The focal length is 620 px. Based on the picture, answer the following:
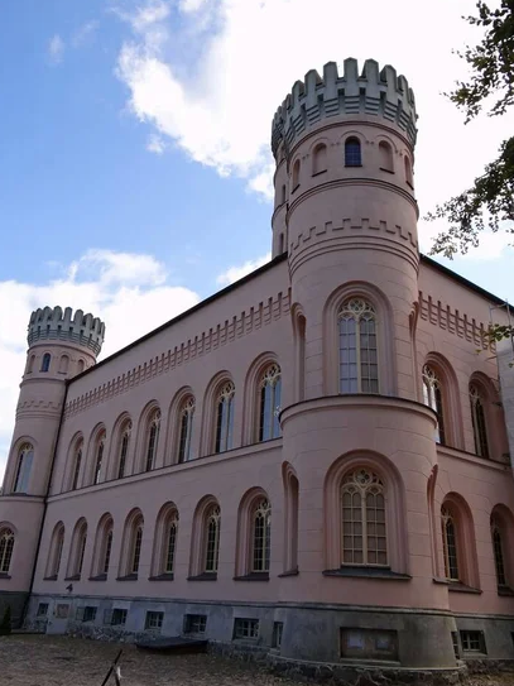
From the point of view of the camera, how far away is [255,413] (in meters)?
18.9

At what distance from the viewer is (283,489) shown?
1607 centimetres

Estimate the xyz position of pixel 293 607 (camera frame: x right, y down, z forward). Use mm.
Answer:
(782, 5651, 13384)

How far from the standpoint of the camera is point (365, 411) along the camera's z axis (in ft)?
46.8

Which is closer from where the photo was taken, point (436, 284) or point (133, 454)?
point (436, 284)

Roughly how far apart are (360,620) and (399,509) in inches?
96.7

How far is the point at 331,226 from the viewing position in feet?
53.8

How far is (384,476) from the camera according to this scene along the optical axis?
1398cm

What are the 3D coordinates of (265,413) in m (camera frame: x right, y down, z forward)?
(0.26, 2.12, 18.63)

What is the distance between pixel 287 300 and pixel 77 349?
60.3 ft

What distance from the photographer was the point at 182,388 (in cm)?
2268

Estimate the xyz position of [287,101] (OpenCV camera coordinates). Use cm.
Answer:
(95, -759, 1934)

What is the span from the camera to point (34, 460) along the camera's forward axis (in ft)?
102

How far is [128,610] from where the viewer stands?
21.1m

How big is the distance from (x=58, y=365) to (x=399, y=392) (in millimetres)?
23081

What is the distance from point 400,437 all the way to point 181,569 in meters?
9.24

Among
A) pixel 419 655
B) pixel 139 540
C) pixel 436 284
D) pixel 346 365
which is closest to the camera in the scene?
pixel 419 655

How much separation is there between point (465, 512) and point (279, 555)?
5124 mm

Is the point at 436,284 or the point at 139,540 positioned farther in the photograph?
the point at 139,540

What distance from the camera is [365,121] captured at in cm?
1754

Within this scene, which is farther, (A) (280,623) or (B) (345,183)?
(B) (345,183)

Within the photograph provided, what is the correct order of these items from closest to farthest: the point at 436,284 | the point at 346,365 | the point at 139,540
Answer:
the point at 346,365 → the point at 436,284 → the point at 139,540

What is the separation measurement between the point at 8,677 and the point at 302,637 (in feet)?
19.1
